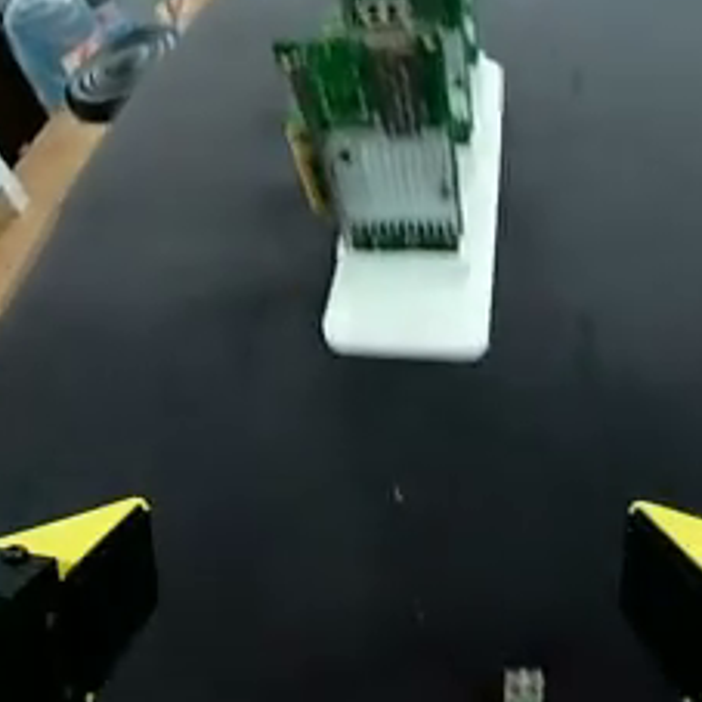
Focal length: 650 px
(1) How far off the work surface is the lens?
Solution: It's 267 mm up.
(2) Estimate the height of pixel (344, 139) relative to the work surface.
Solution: It's 105 mm up.
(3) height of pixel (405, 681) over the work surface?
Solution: Its height is 0 mm.
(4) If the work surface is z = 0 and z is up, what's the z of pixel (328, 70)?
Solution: Its height is 135 mm.
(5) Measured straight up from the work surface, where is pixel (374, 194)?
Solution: It's 75 mm up.
